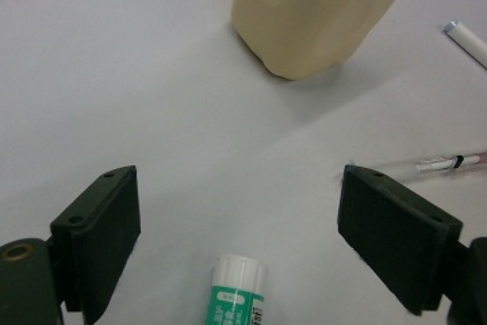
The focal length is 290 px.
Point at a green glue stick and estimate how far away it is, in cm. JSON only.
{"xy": [237, 298], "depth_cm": 12.5}
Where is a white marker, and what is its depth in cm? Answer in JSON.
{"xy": [461, 35], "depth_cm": 27.8}
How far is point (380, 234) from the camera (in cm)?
7.9
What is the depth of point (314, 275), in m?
0.161
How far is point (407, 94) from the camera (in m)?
0.241
